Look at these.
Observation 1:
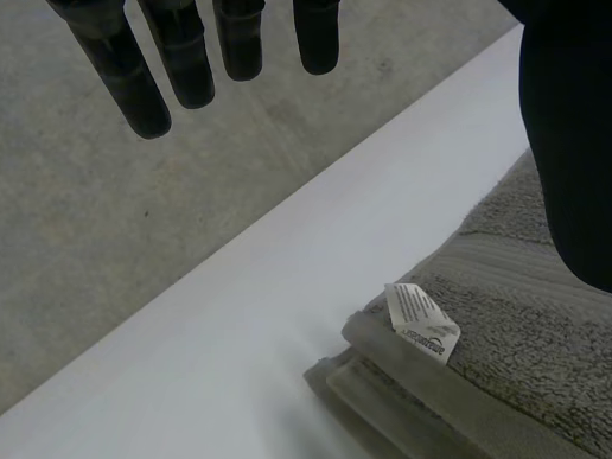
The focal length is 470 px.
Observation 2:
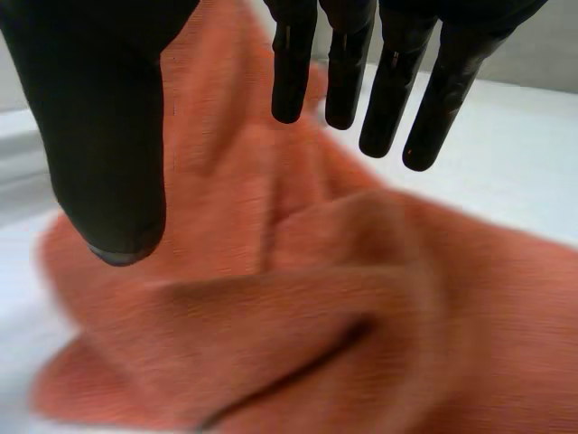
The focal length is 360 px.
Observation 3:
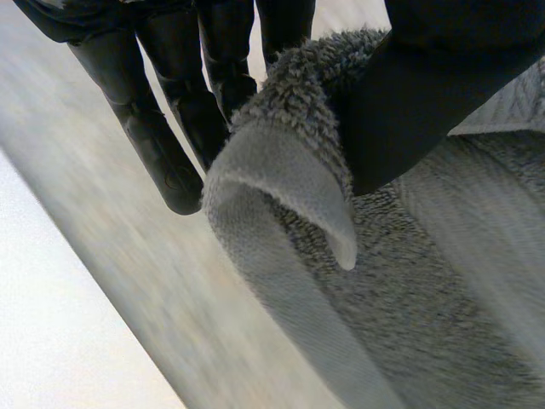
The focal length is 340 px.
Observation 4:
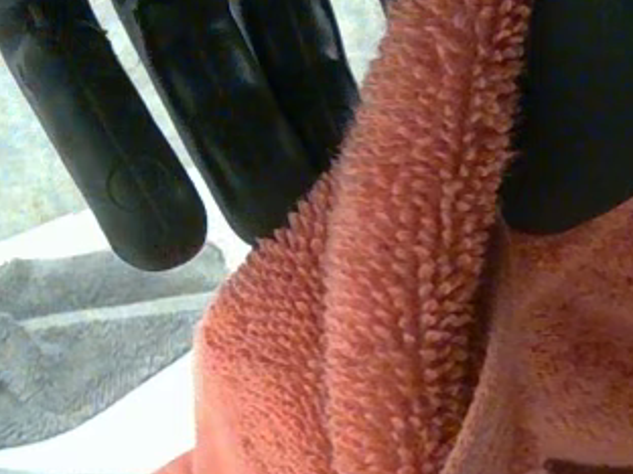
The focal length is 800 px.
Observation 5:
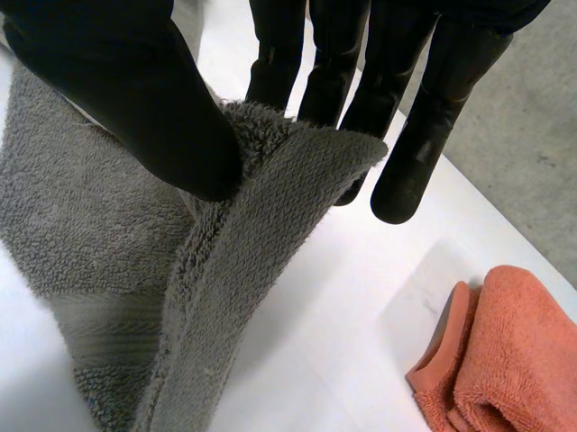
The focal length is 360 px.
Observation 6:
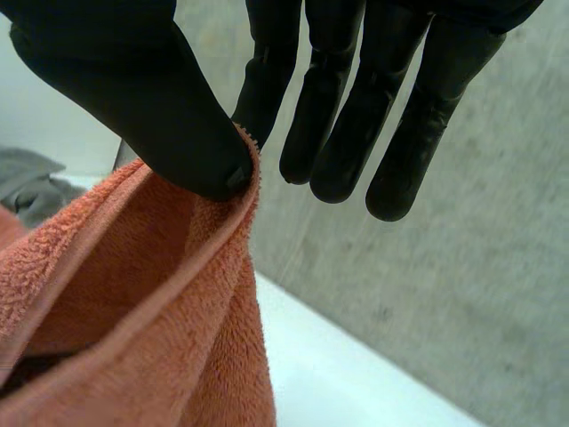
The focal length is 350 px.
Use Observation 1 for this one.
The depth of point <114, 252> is 0.635 m.
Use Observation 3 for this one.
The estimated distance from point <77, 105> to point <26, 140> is 0.113 m.
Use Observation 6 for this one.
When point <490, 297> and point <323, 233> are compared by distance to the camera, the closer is point <490, 297>.
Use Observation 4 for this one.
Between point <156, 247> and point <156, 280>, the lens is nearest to point <156, 247>.
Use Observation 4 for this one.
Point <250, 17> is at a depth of 0.140 m.
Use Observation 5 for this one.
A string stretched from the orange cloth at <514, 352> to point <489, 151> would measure 0.458 m.
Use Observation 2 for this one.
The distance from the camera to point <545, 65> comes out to 0.611 m.
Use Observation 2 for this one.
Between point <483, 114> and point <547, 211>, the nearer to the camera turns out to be point <547, 211>.
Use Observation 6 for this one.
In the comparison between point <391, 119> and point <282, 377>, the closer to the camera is point <282, 377>.
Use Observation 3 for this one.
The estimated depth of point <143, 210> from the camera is 0.585 m.
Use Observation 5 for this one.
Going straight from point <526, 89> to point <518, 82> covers 0.017 m.
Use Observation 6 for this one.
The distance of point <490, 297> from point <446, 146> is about 0.255 m.
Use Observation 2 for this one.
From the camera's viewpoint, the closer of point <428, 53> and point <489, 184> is point <489, 184>.
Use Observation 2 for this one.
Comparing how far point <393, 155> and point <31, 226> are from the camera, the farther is point <393, 155>.
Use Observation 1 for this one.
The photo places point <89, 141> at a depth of 0.603 m.
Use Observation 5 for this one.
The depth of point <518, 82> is 0.560 m.
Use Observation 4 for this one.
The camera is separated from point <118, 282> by 0.407 m.
